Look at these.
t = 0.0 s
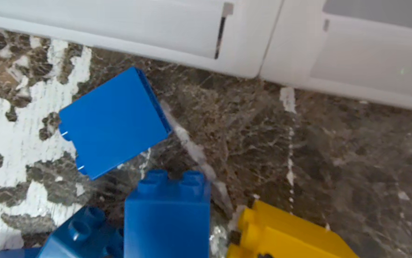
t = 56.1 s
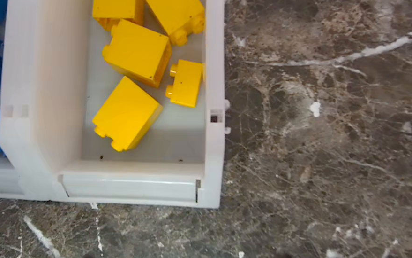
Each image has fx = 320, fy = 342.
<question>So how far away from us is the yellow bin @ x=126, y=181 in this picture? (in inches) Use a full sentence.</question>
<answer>From where the picture was taken, the yellow bin @ x=126, y=181 is about 8.3 in away.</answer>
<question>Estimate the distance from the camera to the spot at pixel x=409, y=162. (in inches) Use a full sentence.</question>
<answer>The depth at the spot at pixel x=409, y=162 is 9.9 in.</answer>
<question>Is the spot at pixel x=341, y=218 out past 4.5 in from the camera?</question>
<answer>Yes</answer>
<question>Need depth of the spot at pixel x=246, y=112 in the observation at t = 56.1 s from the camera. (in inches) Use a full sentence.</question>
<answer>Looking through the camera, the spot at pixel x=246, y=112 in the observation at t = 56.1 s is about 10.0 in away.</answer>
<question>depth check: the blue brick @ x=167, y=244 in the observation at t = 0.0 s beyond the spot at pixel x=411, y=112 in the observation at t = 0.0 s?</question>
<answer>No</answer>
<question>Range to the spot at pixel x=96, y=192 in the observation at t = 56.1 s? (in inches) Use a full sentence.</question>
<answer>The image puts the spot at pixel x=96, y=192 in the observation at t = 56.1 s at a depth of 8.5 in.</answer>
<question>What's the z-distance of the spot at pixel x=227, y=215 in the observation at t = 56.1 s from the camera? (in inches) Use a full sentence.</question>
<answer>Along the camera's viewing axis, the spot at pixel x=227, y=215 in the observation at t = 56.1 s is 10.0 in out.</answer>
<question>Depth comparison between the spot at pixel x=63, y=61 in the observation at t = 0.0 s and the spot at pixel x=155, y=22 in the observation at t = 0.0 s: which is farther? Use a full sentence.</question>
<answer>Of the spot at pixel x=63, y=61 in the observation at t = 0.0 s and the spot at pixel x=155, y=22 in the observation at t = 0.0 s, the more distant from the viewpoint is the spot at pixel x=63, y=61 in the observation at t = 0.0 s.</answer>
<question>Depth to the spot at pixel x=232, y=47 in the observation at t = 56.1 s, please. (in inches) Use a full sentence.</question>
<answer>The depth of the spot at pixel x=232, y=47 in the observation at t = 56.1 s is 10.0 in.</answer>
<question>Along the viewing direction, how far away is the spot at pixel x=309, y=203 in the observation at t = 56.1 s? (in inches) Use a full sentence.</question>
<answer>From the lens, the spot at pixel x=309, y=203 in the observation at t = 56.1 s is about 9.9 in away.</answer>
